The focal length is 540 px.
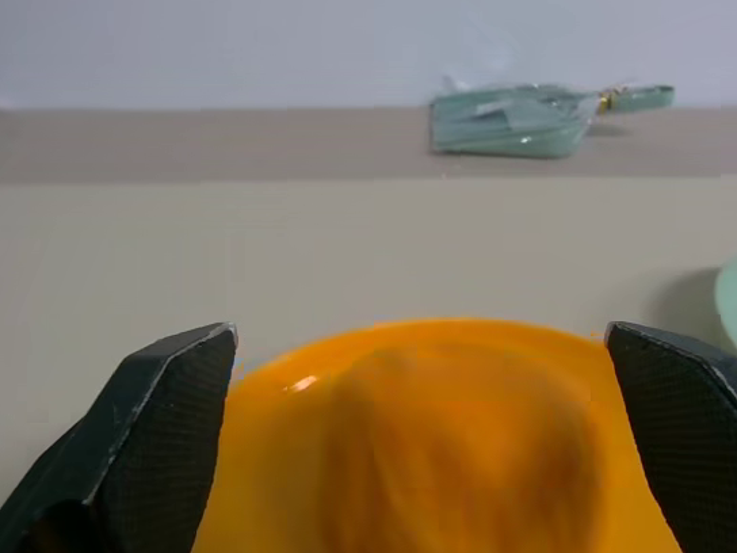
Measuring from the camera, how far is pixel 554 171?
0.41 metres

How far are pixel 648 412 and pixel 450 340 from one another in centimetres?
10.9

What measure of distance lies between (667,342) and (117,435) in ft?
0.26

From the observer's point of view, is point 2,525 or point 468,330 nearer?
point 2,525

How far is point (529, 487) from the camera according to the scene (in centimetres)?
10.4

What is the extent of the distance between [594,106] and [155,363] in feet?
1.62

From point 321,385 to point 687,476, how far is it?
118mm

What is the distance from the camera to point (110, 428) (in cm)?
6.2

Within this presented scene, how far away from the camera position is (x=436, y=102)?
0.55 metres

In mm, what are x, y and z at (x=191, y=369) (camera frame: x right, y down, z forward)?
(-27, 14, 80)

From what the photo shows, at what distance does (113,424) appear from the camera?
62 millimetres

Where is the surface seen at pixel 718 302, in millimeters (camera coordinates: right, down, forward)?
(149, 11, 223)

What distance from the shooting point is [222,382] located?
93 millimetres

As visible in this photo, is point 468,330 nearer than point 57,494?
No

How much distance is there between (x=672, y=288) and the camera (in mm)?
260

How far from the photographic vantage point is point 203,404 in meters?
0.08

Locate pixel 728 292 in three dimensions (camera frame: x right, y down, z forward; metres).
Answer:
(0.158, 0.007, 0.231)

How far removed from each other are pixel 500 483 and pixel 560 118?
1.390 ft

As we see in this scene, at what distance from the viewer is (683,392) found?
7.5cm

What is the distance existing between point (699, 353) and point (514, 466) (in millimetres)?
46
